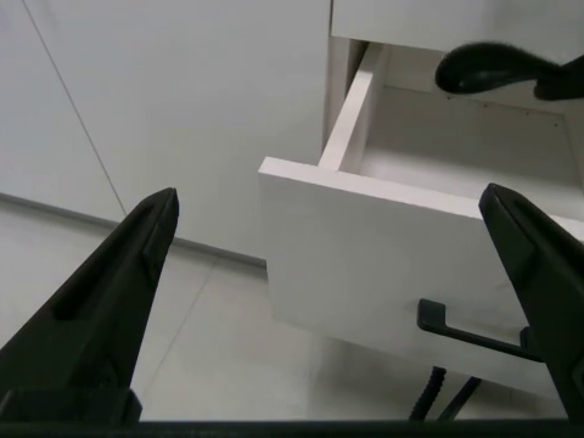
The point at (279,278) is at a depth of 33.4 cm.
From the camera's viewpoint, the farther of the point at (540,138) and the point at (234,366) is the point at (234,366).
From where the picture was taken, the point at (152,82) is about 50.2 cm away.
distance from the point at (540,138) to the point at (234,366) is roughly 59.3 cm
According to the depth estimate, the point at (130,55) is 48.5 cm from the camera.
